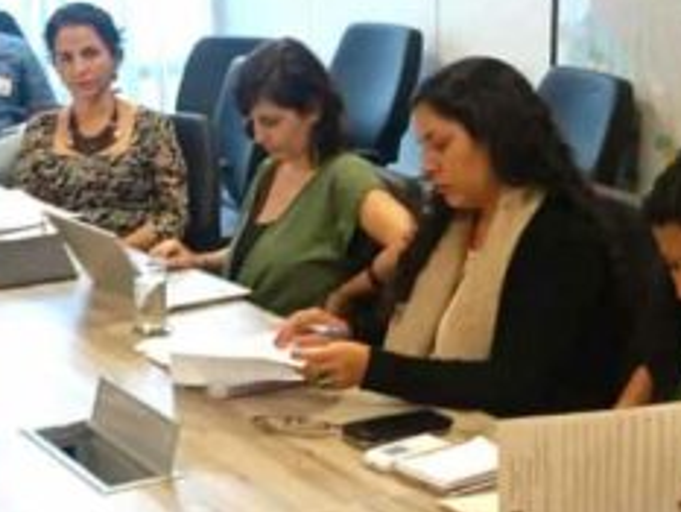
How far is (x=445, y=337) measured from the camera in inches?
107

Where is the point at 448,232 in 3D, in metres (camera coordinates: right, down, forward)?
(0.20, -0.04, 2.80)

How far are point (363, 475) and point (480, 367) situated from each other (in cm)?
37

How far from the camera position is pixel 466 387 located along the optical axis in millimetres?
2398

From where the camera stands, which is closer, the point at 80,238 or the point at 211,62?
the point at 80,238

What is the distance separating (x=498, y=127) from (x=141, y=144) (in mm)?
1629

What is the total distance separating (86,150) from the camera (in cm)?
401

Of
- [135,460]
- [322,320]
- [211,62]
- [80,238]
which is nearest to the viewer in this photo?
[135,460]

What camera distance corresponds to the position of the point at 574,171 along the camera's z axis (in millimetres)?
2585

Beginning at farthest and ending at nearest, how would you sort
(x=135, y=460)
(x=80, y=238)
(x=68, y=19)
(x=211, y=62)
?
(x=211, y=62)
(x=68, y=19)
(x=80, y=238)
(x=135, y=460)

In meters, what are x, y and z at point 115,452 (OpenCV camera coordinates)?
(-0.34, 0.29, 2.25)

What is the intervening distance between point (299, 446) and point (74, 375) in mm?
533

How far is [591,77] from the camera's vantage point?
4.47m

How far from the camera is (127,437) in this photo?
222cm

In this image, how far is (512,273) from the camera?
2521 mm

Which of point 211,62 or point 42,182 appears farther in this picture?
point 211,62

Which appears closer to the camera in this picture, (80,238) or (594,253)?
(594,253)

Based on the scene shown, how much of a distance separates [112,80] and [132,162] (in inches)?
9.5

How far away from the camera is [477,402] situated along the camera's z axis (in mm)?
2385

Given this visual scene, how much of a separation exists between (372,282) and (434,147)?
1.96 ft

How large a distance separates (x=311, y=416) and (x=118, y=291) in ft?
2.74

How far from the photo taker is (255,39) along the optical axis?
5.86 metres

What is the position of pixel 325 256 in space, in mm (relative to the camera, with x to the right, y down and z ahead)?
(-31, 1, 3234)
